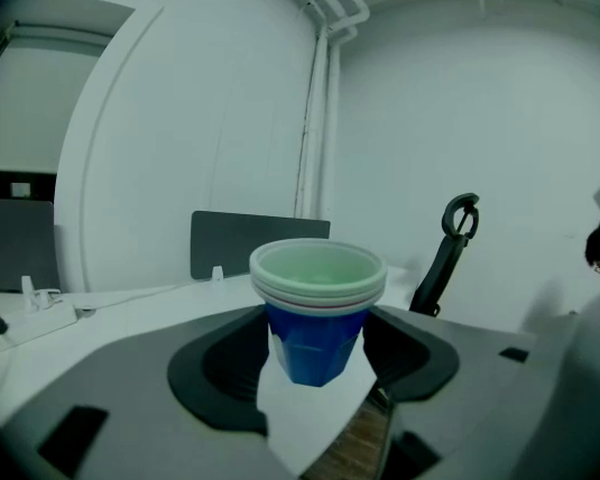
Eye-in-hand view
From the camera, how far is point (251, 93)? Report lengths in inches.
25.9 inches

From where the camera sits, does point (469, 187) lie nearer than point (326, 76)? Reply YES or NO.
YES

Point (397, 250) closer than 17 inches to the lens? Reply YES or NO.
NO

